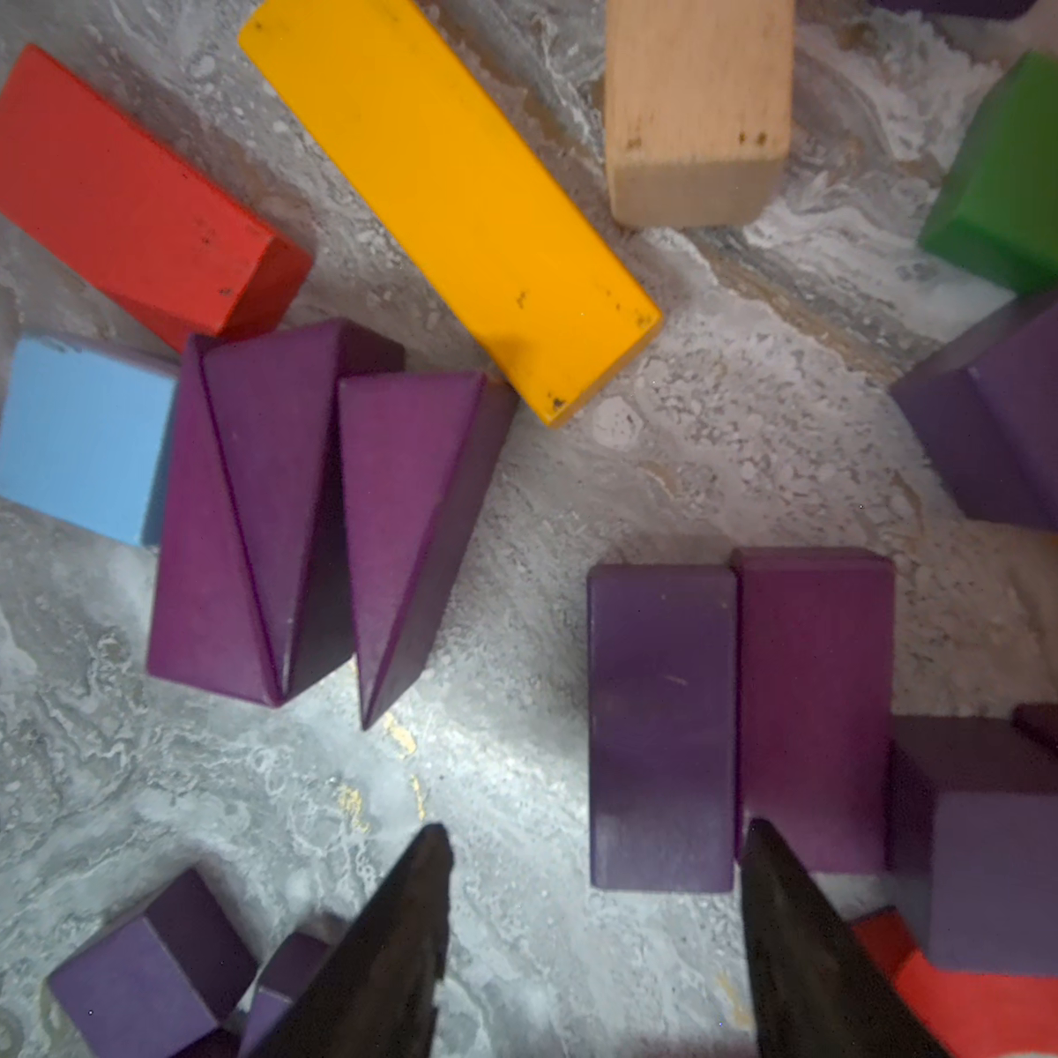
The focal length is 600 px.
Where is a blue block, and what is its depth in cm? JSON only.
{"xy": [83, 441], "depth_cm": 10.5}
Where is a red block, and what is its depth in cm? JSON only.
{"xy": [1021, 1009], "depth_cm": 11.3}
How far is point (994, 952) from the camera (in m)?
0.100
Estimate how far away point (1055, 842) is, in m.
0.097
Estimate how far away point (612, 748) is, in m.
0.119
